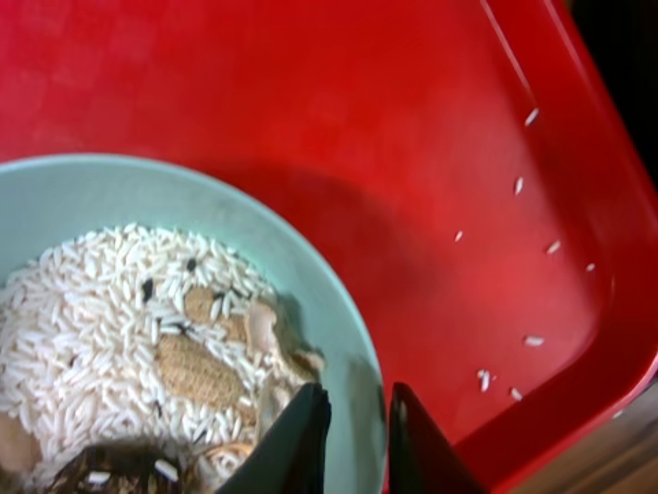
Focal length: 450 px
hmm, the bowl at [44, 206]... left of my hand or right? left
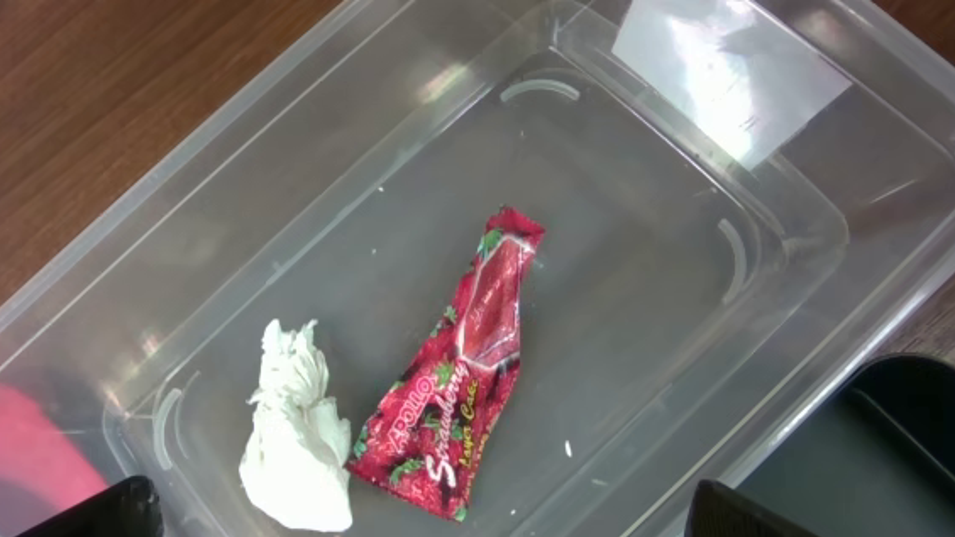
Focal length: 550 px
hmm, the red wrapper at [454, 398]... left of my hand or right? right
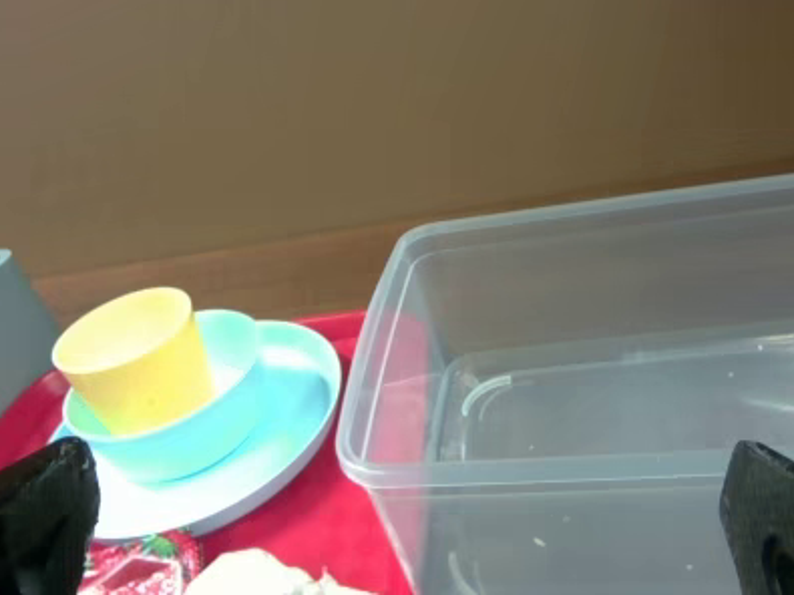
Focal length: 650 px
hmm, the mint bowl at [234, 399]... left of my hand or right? left
